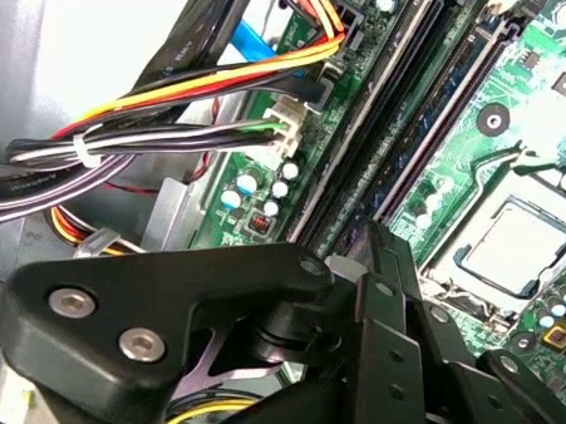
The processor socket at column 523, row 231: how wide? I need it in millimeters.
65 mm

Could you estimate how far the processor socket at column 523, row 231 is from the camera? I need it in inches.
7.8 in

